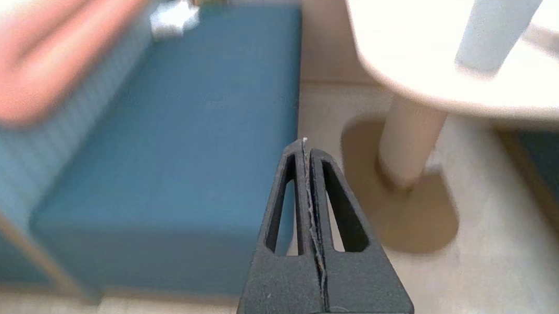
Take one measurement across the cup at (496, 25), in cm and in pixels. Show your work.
True span ≈ 7.3 cm
Opposite edges: (471, 11), (518, 38)
Span in pixels = √((518 - 471)² + (38 - 11)²) = 54 px
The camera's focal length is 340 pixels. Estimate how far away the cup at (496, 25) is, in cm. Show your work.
Depth = focal length · true span / span in pixels = 340 · 7.3 / 54 = 46.0 cm
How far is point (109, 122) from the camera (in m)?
0.861
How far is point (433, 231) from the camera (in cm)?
114.2
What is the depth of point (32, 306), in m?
0.975
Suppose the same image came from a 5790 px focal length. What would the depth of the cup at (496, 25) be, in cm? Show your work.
Depth = focal length · true span / span in pixels = 5790 · 7.3 / 54 = 782.7 cm
